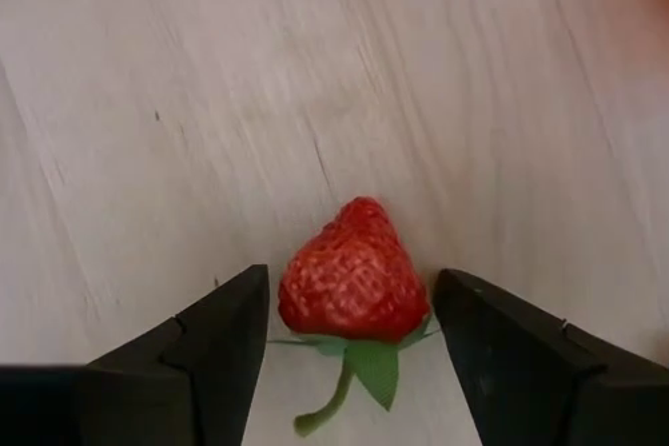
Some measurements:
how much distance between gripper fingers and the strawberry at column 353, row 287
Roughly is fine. 1 inch, roughly.
